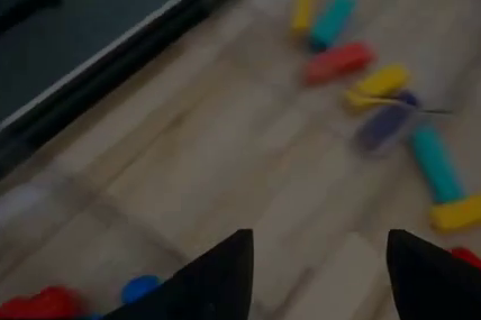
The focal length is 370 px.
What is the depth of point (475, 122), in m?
0.391
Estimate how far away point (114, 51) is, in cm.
32.9
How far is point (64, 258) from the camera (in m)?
0.279
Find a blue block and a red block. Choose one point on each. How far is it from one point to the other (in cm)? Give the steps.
Blue block: at (426, 143), depth ≈ 35.3 cm
Red block: at (346, 58), depth ≈ 36.6 cm
Gap in the image plane ≈ 11.5 cm
Depth gap = 36.6 - 35.3 = 1.3 cm
Straight-line distance = √(gap in the image plane² + depth gap²) = √(11.5² + 1.3²) = 11.6 cm
